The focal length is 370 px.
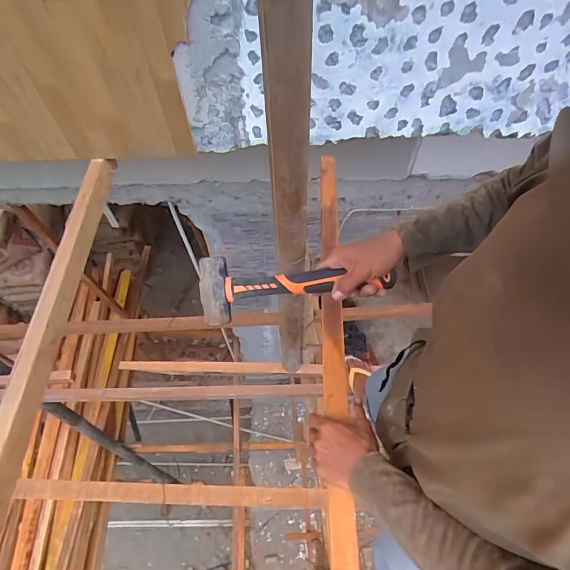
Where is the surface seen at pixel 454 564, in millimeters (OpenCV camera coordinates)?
(174, 288, 385)

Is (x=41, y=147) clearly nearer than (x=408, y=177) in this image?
Yes

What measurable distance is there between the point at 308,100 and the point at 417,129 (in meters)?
0.472

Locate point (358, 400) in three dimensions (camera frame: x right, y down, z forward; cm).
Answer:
(12.2, 19.1, 62.0)

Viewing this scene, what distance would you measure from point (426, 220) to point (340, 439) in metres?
0.332

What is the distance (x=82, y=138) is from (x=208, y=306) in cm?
73.3

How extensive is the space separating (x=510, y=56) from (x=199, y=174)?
1136 mm

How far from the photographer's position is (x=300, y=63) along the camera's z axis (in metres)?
0.512

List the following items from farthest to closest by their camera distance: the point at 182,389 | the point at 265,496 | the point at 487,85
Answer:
the point at 182,389, the point at 265,496, the point at 487,85

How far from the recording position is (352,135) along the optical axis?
93.9 centimetres

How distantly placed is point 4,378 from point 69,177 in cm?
93.0

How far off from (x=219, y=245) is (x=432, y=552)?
1786 millimetres

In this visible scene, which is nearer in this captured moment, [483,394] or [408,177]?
[483,394]

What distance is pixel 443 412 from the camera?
33.8 centimetres

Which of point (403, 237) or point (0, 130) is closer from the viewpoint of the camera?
point (403, 237)

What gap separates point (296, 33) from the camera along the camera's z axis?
18.63 inches

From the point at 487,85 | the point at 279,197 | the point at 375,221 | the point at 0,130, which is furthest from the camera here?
the point at 375,221

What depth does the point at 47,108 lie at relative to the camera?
905 mm

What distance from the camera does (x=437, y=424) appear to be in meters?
0.350

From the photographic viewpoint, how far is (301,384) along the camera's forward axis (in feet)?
5.061

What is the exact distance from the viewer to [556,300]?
0.236 m

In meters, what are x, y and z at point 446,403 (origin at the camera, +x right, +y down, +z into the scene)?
(0.145, 0.106, 0.335)

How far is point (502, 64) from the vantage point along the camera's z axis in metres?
0.789
